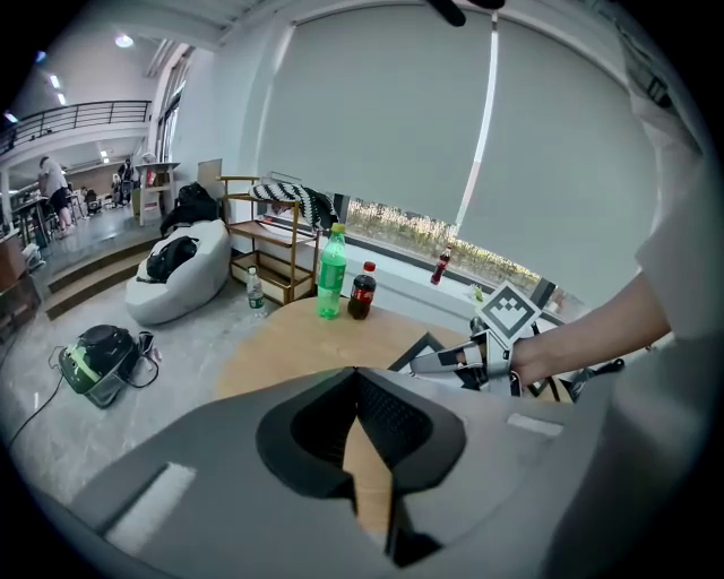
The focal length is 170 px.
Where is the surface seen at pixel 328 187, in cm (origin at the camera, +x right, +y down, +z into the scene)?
(-23.0, -74.9, 115.8)

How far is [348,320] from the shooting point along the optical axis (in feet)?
1.540

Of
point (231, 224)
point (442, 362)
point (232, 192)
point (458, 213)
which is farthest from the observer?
point (232, 192)

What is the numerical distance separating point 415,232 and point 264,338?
118.8 cm

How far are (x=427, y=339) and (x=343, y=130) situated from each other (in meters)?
1.390

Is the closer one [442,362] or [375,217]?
[442,362]

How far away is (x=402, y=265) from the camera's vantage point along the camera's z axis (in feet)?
3.871

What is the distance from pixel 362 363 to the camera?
356 mm

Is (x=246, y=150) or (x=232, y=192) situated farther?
(x=232, y=192)

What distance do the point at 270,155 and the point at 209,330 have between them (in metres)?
1.504

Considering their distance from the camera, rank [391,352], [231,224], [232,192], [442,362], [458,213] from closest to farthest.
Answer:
[442,362], [391,352], [458,213], [231,224], [232,192]

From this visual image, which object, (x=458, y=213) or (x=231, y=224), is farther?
(x=231, y=224)

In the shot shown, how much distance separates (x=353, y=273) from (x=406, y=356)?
0.893 metres

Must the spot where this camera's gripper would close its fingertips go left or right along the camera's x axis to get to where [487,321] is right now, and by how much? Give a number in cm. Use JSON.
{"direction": "right", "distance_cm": 14.9}

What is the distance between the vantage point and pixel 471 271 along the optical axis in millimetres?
1160

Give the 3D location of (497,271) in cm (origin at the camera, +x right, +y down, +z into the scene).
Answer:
(102.8, -11.5, 107.3)

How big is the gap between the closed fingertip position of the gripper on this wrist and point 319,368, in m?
0.257

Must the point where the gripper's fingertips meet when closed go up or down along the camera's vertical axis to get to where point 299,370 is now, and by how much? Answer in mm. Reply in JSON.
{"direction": "down", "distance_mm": 112}

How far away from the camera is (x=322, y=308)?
1.440 feet

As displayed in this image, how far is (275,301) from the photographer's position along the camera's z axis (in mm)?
1097

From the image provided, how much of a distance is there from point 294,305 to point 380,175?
1.001m

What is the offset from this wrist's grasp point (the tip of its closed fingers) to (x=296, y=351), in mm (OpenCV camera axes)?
(-144, 86, 237)

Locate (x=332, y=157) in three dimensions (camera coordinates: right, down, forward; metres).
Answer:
(-0.199, -0.942, 1.057)

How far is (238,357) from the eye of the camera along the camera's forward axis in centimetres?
29.2

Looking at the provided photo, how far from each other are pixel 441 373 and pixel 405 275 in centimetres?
84.8

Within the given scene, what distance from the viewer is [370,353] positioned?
0.385 m

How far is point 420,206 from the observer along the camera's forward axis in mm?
988
